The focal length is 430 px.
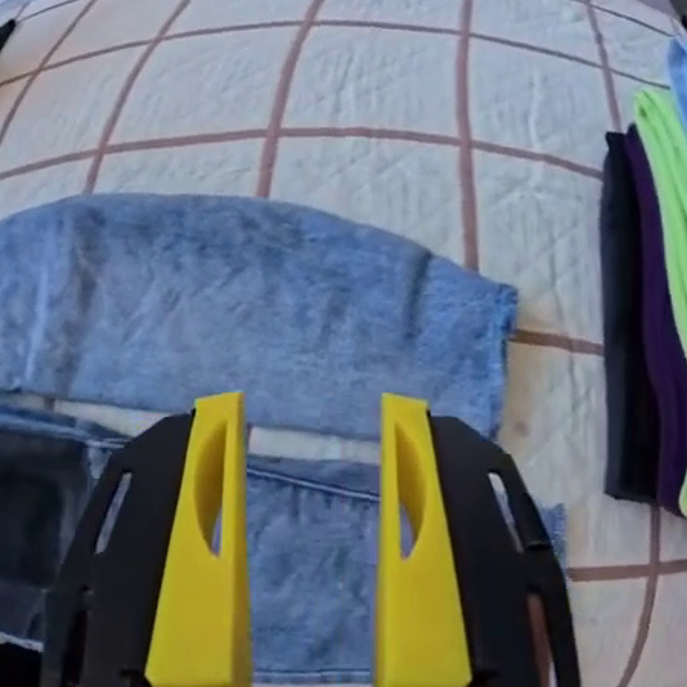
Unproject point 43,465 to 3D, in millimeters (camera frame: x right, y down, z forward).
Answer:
(-285, 100, 336)

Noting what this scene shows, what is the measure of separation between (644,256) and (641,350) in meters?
0.088

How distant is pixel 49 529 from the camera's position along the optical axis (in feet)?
1.073

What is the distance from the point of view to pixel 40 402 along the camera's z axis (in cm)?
36.3

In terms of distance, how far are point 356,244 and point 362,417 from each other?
0.511 feet

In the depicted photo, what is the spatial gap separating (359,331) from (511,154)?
262mm

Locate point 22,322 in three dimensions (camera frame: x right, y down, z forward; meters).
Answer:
(-0.323, -0.040, 0.371)

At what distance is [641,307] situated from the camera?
34.7 cm

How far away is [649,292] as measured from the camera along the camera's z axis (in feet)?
1.107

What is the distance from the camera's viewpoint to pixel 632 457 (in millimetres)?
320

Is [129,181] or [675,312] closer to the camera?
[675,312]

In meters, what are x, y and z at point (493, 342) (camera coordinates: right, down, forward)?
(0.125, -0.004, 0.354)

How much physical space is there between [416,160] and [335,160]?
0.265ft

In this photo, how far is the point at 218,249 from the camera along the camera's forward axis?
0.390 m

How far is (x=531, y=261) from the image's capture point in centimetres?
40.1

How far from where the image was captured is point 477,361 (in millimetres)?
356

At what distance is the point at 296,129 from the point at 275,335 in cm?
23.3

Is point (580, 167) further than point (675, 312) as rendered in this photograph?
Yes

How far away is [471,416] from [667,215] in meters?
0.254

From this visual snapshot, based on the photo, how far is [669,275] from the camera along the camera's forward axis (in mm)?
309
